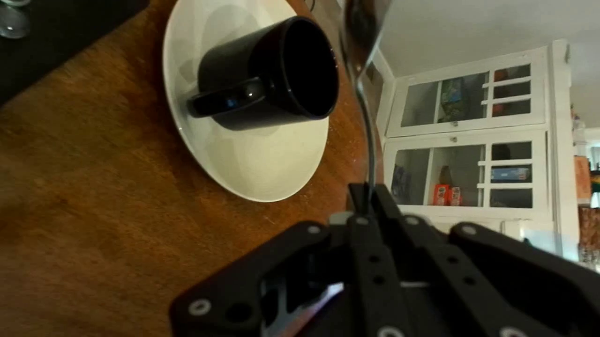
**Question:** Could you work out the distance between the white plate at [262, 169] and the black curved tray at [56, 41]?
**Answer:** Roughly 198 millimetres.

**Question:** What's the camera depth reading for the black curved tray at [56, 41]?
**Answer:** 205 millimetres from the camera.

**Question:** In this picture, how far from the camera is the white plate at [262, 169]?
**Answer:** Around 354 millimetres.

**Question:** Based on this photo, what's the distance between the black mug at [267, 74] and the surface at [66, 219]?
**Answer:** It comes to 167 millimetres.

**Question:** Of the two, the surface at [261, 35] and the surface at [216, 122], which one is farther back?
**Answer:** The surface at [216, 122], it's more distant.

